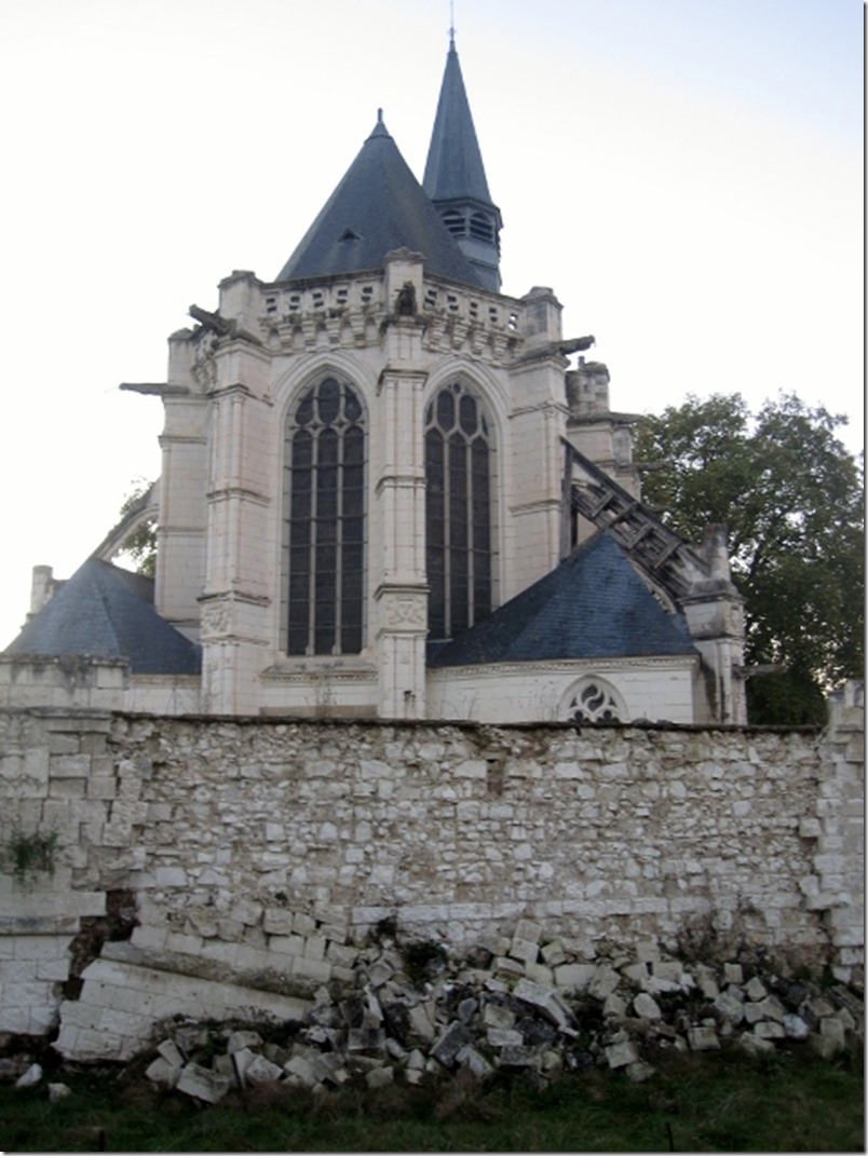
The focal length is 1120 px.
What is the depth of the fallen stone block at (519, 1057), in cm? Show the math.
Edges: (497, 1057), (541, 1057)
Real span ≈ 25.5 cm
Span in pixels = 541 - 497 = 44 px
Distance from the camera = focal length * real span / span in pixels = 1120 * 25.5 / 44 = 649.1 cm
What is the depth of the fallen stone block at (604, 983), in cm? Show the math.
Edges: (612, 968), (595, 998)
Real span ≈ 22.9 cm
Span in pixels = sqrt((612 - 595)^2 + (998 - 968)^2) = 34 px
Distance from the camera = focal length * real span / span in pixels = 1120 * 22.9 / 34 = 754.4 cm
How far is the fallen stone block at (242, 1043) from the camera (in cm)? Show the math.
Edges: (226, 1046), (262, 1039)
Real span ≈ 21.4 cm
Span in pixels = sqrt((262 - 226)^2 + (1046 - 1039)^2) = 37 px
Distance from the camera = focal length * real span / span in pixels = 1120 * 21.4 / 37 = 647.8 cm
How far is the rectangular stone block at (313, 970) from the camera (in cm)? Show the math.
Edges: (289, 968), (332, 968)
Real span ≈ 27.4 cm
Span in pixels = 332 - 289 = 43 px
Distance from the camera = focal length * real span / span in pixels = 1120 * 27.4 / 43 = 713.7 cm
